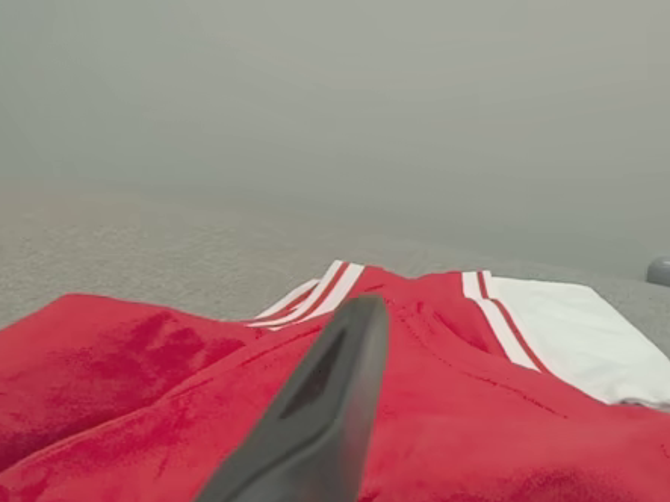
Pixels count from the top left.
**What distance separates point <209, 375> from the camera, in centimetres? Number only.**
31.8

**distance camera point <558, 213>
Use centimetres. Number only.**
72.4

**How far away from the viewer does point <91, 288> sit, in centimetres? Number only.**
45.7

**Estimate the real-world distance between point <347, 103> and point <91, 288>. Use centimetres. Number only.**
39.9

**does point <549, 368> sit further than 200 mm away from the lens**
yes

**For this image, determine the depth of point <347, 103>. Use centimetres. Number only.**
78.7

